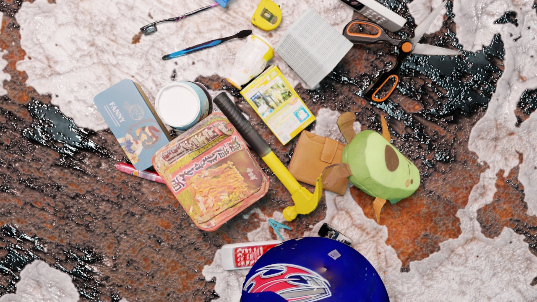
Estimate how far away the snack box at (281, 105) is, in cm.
77.2
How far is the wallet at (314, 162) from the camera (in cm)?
80.8
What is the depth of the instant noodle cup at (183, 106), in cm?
73.0
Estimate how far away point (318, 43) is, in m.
0.697
